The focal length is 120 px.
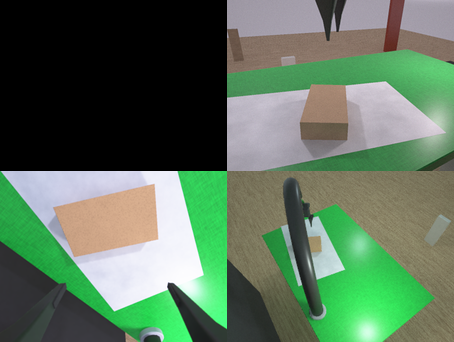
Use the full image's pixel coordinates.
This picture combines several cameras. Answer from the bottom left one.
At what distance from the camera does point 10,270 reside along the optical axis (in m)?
0.58

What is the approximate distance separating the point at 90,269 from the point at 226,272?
394 mm

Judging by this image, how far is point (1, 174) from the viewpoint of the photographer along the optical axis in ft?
0.81

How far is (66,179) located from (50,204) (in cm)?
6.4

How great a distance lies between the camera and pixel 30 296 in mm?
576

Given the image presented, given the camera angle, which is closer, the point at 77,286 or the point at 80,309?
the point at 77,286

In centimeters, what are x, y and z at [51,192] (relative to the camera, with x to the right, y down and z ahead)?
(-12.4, -12.9, 25.9)

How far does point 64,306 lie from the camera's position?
675mm

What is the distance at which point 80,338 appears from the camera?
2.080 ft

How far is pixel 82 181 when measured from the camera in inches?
9.82

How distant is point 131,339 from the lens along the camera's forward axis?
5.408 ft

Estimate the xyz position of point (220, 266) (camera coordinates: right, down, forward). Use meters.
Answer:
(0.304, 0.029, 0.335)

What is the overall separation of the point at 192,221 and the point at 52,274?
381mm

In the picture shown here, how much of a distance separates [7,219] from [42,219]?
0.247 feet

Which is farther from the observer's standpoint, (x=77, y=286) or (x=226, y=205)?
(x=77, y=286)

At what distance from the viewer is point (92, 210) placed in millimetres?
228

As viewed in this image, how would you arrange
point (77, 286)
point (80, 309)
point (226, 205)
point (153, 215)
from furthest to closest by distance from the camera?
point (80, 309)
point (77, 286)
point (226, 205)
point (153, 215)
